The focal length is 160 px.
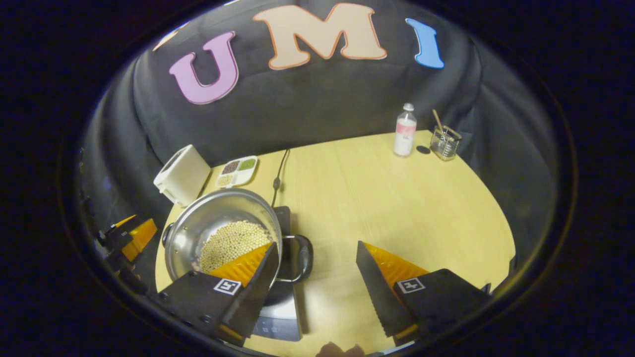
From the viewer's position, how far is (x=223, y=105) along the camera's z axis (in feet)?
1.29

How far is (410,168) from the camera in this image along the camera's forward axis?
0.43 metres

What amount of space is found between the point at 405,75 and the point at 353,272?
669 mm

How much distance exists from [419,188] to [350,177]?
200 mm

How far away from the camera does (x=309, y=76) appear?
14.67 inches

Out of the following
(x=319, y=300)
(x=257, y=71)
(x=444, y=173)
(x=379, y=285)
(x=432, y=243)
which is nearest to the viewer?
(x=379, y=285)

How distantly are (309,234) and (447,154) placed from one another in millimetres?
522

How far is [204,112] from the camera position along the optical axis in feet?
1.25

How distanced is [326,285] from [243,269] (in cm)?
21.9

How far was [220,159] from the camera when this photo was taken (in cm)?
54.6

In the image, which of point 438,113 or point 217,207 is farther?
point 438,113

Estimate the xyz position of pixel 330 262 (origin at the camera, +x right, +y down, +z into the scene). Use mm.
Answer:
(23, 176, 275)

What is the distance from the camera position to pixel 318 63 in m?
0.34

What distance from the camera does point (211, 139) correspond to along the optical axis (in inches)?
18.28

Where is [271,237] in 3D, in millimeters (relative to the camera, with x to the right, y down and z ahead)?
(-83, 109, 256)

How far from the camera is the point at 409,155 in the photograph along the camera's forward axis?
0.47 m

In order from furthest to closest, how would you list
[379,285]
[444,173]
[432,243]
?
1. [444,173]
2. [432,243]
3. [379,285]

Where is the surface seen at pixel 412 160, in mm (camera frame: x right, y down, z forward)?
(306, -83, 452)

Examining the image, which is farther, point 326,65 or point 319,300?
point 326,65

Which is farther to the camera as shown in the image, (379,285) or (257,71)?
(257,71)

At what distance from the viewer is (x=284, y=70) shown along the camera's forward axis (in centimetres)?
34.5

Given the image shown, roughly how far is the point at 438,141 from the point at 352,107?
0.33 metres

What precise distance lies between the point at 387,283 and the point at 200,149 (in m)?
0.68
